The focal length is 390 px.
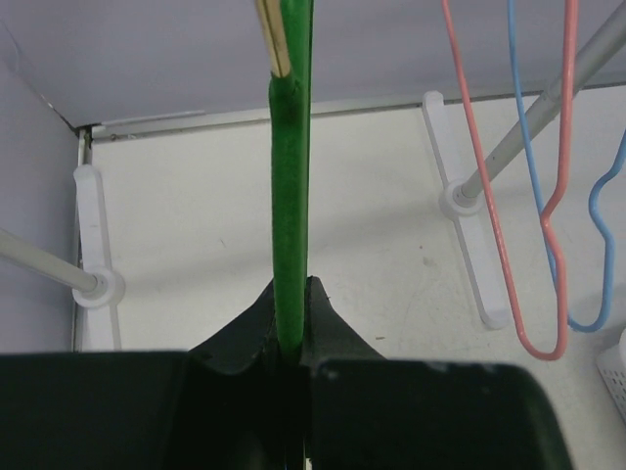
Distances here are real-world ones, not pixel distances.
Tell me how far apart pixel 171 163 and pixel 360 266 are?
0.332 metres

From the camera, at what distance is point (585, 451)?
1.559 ft

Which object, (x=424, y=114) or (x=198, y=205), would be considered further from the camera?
(x=424, y=114)

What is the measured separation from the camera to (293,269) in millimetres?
83

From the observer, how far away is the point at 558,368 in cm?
50.6

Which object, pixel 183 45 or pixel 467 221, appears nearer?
pixel 183 45

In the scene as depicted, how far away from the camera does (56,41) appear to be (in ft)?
1.547

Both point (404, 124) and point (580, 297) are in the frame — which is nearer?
point (580, 297)

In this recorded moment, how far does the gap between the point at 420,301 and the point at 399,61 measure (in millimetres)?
361

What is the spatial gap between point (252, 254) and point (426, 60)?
0.398 meters

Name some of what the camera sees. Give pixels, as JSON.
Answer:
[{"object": "hanger", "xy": [290, 175]}]

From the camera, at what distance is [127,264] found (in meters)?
0.545

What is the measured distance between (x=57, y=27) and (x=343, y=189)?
41.7cm

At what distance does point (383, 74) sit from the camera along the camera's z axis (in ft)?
1.993

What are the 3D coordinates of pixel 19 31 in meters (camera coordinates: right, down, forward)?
(-0.346, -0.246, 0.451)

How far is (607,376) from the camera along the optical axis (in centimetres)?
48.0

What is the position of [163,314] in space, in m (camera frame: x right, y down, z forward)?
(-0.201, 0.103, 0.523)

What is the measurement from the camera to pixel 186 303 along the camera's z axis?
0.528 m
